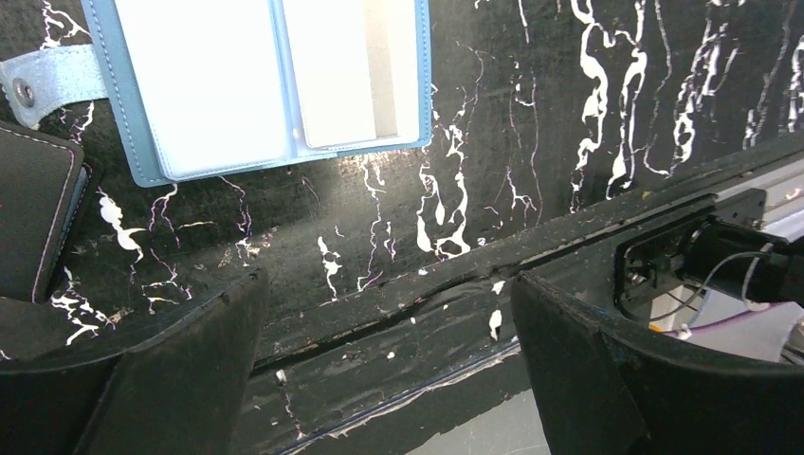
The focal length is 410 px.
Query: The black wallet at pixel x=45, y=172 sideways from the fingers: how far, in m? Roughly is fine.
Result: 0.14 left
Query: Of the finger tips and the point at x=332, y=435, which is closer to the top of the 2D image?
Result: The finger tips
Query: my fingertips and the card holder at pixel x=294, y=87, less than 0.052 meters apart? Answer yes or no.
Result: No
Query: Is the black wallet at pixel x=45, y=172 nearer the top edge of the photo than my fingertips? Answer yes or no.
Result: Yes
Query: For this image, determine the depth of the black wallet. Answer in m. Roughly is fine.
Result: 0.17
